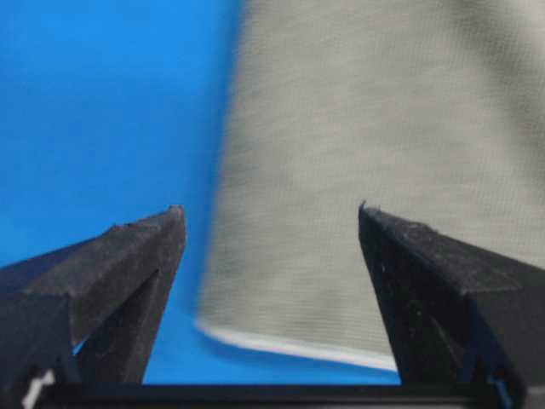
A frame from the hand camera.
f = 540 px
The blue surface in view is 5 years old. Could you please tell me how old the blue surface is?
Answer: 5 years old
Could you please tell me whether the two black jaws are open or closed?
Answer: The jaws are open, with a wide gap between them.
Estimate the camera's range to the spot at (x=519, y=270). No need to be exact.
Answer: 9cm.
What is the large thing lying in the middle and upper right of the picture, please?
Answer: A greyish cloth, like a towel
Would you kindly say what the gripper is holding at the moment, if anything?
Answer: The gripper doesn't appear to be holding anything.
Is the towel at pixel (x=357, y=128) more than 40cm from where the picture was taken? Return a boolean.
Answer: False
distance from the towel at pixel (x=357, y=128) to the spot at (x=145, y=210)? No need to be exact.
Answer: 9cm.
